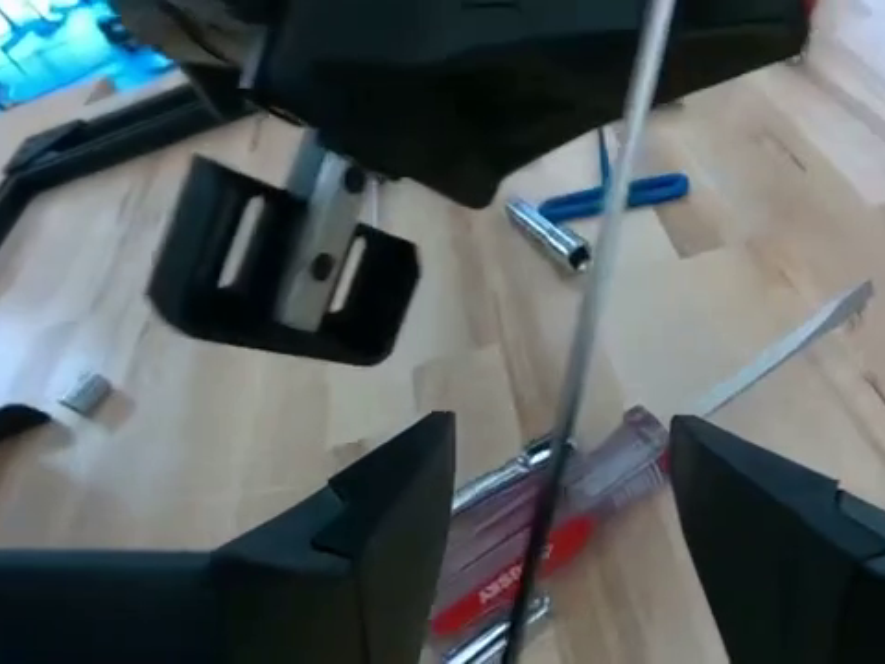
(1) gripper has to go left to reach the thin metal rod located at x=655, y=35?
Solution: Nope
